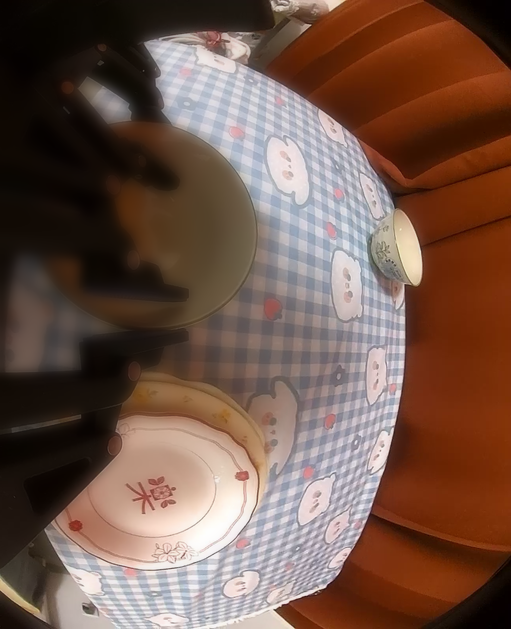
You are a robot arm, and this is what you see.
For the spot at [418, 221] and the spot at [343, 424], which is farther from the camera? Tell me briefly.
The spot at [418, 221] is deeper.
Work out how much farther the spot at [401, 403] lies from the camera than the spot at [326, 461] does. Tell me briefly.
The spot at [401, 403] is farther by 0.104 m.
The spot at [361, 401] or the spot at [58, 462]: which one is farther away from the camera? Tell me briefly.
The spot at [361, 401] sits farther back.
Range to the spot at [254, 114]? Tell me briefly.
Roughly 0.258 m.
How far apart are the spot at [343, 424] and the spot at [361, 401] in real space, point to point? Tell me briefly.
It comes to 0.051 m.
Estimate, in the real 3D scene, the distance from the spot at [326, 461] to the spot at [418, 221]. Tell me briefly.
Straight line: 0.480 m.
